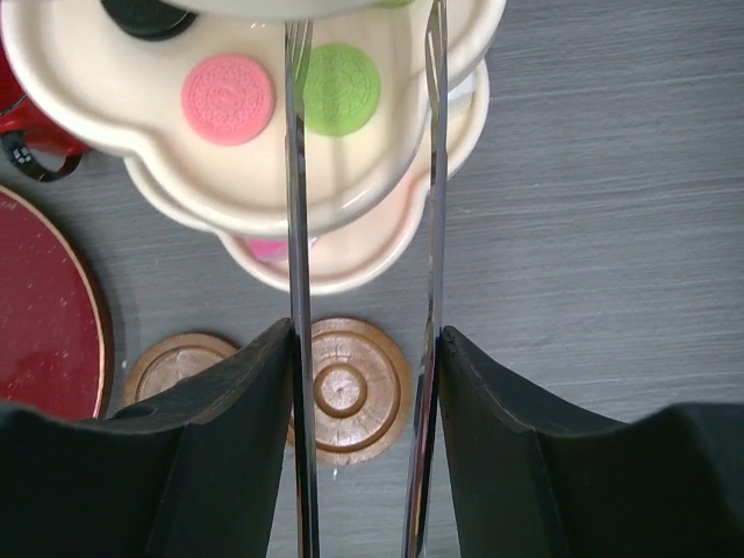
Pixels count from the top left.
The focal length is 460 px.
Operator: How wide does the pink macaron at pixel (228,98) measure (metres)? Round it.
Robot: 0.05
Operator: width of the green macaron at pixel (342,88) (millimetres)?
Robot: 36
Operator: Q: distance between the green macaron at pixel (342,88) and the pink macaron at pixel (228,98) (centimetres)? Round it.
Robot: 6
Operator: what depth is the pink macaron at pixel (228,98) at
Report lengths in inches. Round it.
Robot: 9
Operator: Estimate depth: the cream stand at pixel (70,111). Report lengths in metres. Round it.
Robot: 0.21
